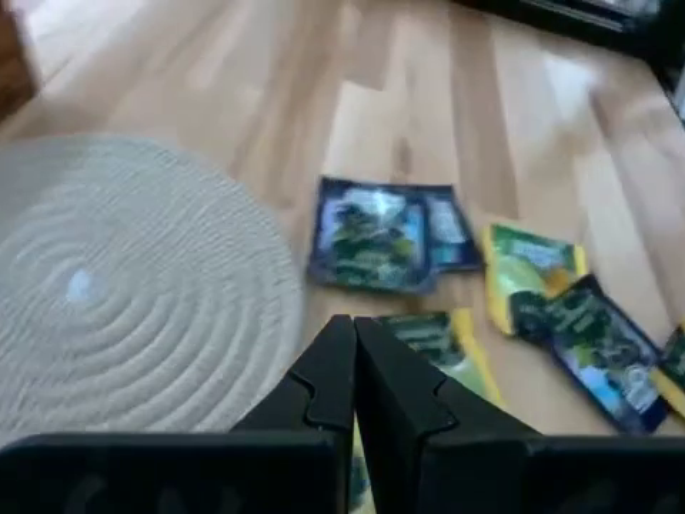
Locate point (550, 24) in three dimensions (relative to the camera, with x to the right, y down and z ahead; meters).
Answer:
(0.217, -0.243, 0.494)

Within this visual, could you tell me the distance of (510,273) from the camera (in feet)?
0.86

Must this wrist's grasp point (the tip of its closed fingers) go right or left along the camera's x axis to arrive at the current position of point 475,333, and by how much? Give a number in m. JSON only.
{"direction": "right", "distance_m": 0.063}

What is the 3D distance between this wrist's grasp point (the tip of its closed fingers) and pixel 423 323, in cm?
12.6

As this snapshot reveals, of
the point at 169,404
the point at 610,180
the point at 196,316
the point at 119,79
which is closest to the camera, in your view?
the point at 169,404

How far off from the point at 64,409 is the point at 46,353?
0.03 meters

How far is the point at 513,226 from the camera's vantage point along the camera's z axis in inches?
11.56

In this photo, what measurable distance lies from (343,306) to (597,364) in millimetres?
132

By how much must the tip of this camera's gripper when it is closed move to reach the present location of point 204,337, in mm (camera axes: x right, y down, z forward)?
(-63, 15, 86)

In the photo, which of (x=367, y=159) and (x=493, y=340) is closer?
(x=493, y=340)

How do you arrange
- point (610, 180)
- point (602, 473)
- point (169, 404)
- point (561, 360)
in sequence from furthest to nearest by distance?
point (610, 180), point (561, 360), point (169, 404), point (602, 473)

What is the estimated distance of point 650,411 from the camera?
0.23 m

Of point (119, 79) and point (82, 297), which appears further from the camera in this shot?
point (119, 79)

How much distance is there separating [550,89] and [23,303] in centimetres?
42.3

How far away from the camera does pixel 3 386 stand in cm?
16.4

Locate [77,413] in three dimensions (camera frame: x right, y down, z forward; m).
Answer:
(-0.098, 0.058, 0.165)

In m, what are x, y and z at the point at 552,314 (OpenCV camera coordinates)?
(0.111, 0.031, 0.250)

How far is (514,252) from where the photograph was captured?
273 mm

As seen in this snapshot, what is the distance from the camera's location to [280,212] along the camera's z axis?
0.834 ft

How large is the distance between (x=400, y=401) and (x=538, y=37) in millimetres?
509

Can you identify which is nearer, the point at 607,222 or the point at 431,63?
the point at 607,222

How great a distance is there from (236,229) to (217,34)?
19.3 centimetres

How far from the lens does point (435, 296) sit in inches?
9.68

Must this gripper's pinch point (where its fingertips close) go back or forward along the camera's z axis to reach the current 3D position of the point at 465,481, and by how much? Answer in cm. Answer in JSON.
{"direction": "back", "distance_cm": 6.1}

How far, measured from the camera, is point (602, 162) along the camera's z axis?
14.26 inches

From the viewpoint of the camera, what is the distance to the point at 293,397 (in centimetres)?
6.6

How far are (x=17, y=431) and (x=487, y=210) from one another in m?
0.27
